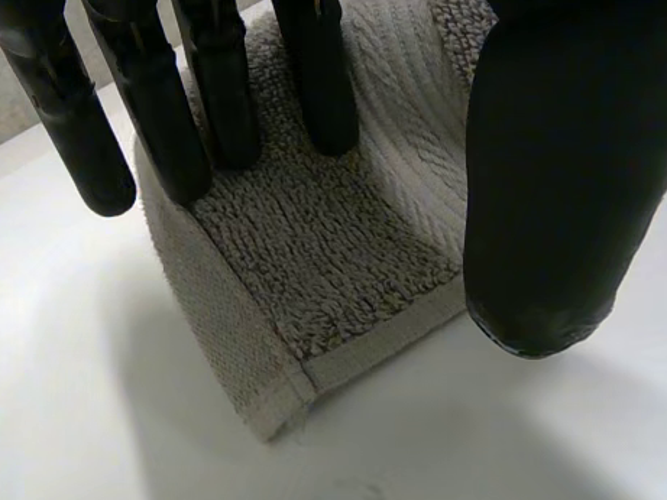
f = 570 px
### Give me the range from the camera to the spot at (73, 304). Give it in inches. Just the number.
9.1

### What distance separates the spot at (87, 296) from the camera (inches)? Just the number.
9.2

### Between the spot at (6, 177) and the spot at (23, 295), which is further from where the shot was taken?
spot at (6, 177)

### Estimate how far from the lens the spot at (83, 334) is. Give it in inches. Just the number.
8.6

### Is the spot at (2, 125) in front of the spot at (2, 338), as seen from the camera? Return a boolean.
False

### Measure how far the spot at (87, 296) and the spot at (2, 125) are from each other. Give it in inches. Just the number.
16.1

### How far are the spot at (83, 334) and the spot at (2, 338) from each other (inches)? Just the number.
1.6

